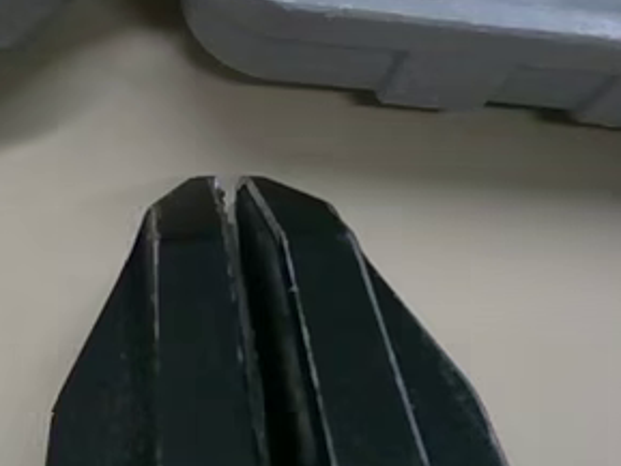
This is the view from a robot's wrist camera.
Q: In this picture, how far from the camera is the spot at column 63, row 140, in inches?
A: Depth: 4.1 in.
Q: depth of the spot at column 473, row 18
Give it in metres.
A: Looks like 0.097 m.
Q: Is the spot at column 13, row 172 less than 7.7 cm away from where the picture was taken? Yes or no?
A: No.
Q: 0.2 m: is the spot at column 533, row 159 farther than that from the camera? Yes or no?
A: No.
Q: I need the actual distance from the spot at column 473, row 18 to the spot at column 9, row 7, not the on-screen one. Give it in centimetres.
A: Around 5.3 cm.
